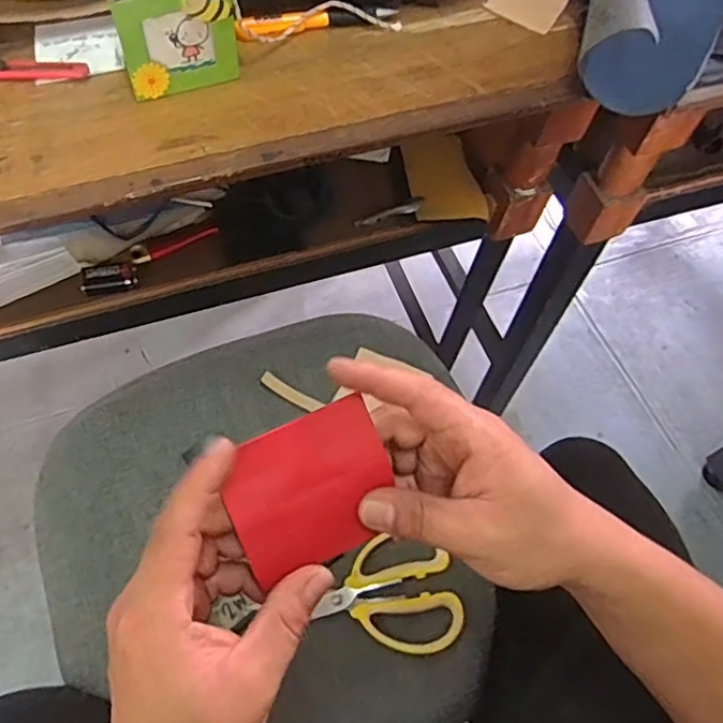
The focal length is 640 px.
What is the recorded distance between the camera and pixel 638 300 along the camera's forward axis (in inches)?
52.78

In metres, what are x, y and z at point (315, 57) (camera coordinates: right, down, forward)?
(-0.036, -0.231, 0.462)

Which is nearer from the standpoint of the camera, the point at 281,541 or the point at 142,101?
the point at 281,541

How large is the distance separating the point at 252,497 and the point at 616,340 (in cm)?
114.1

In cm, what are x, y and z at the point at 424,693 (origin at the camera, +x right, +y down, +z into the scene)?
(4.3, 24.9, 52.2)

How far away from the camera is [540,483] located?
0.30 meters

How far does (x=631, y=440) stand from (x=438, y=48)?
90.1 cm

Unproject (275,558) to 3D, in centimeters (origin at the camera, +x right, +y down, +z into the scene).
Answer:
(-4.1, 8.7, 29.4)

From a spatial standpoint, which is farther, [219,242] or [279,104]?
[219,242]

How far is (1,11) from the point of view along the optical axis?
42.0 cm

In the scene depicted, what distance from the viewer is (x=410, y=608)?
544mm

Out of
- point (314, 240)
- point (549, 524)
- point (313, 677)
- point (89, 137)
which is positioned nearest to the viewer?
point (549, 524)

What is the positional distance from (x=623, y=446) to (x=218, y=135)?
0.99 metres

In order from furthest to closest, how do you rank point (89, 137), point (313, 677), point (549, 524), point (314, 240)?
point (314, 240) → point (313, 677) → point (89, 137) → point (549, 524)

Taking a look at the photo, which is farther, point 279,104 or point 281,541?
point 279,104

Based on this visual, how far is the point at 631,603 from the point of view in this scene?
318mm

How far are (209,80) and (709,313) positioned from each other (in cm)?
121.5

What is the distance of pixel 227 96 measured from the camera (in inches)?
17.16

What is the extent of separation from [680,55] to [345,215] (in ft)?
0.95

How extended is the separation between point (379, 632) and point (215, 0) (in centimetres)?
48.3

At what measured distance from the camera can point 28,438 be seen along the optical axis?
3.587 feet

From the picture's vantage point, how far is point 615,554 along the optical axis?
30.3 centimetres

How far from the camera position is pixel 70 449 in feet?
1.88
